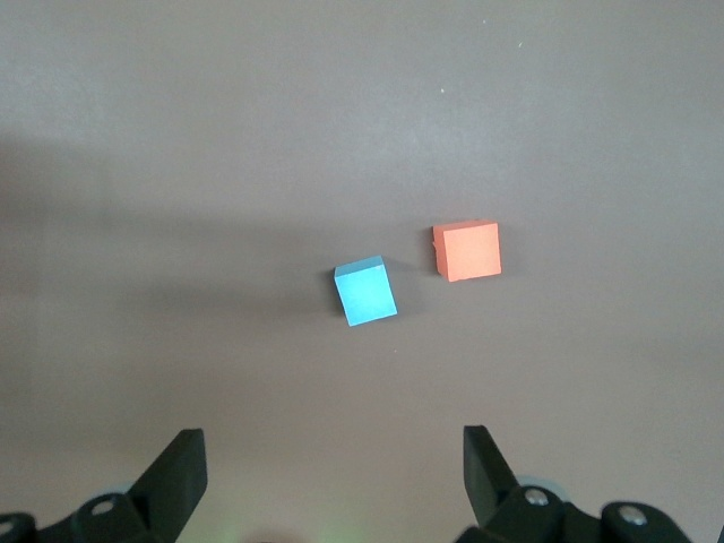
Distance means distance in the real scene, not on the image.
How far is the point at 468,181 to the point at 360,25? 21.6 cm
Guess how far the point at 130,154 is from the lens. 50.9 cm
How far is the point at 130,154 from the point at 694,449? 84.9 cm
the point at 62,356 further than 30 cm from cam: yes
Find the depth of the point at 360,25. 48.7 cm
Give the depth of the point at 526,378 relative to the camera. 58.7 cm
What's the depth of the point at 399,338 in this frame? 56.9 cm
